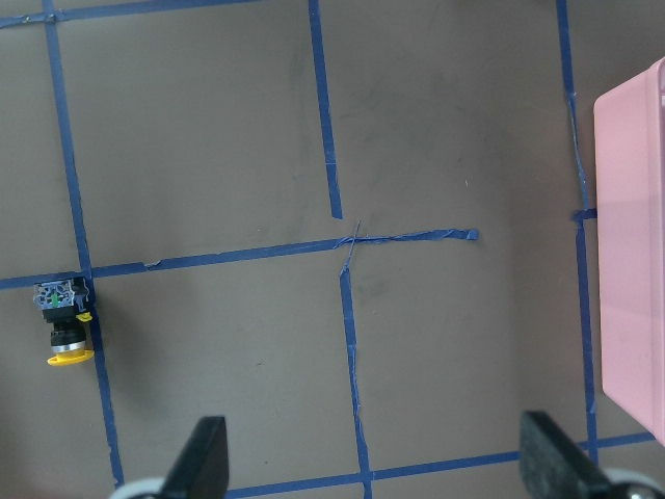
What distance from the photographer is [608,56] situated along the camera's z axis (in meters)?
0.460

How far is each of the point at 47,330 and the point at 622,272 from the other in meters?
0.536

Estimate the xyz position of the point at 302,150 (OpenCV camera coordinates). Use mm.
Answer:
(-29, -96, 456)

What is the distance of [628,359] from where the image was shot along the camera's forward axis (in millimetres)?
432

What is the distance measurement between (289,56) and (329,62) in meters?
0.038

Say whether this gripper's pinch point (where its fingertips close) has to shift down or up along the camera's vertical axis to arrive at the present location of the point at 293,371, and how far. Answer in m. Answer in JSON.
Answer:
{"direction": "down", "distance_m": 0.059}

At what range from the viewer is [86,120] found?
44.7 cm

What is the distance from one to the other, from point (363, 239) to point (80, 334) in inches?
10.80

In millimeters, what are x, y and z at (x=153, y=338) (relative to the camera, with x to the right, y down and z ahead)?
(-173, 83, 463)

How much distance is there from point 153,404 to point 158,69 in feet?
1.044

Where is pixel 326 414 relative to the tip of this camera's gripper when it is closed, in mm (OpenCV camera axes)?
(-19, 102, 313)

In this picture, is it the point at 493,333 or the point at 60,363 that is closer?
the point at 60,363

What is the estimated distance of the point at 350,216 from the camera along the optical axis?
0.462 m

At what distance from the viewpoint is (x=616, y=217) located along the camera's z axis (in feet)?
1.428

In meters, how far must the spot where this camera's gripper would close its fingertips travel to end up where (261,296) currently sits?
0.314

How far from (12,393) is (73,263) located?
0.140 metres

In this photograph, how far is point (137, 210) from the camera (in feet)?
1.490

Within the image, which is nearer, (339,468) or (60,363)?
(60,363)

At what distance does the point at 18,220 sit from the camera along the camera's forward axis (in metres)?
0.451

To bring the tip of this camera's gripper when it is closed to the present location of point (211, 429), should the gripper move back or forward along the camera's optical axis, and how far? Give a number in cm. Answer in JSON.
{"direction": "back", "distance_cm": 2.6}

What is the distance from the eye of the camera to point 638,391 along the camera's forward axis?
41.9 cm

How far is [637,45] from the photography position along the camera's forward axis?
0.460 metres

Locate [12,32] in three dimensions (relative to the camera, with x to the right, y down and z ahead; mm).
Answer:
(-294, -200, 439)

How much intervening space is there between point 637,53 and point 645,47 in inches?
0.40
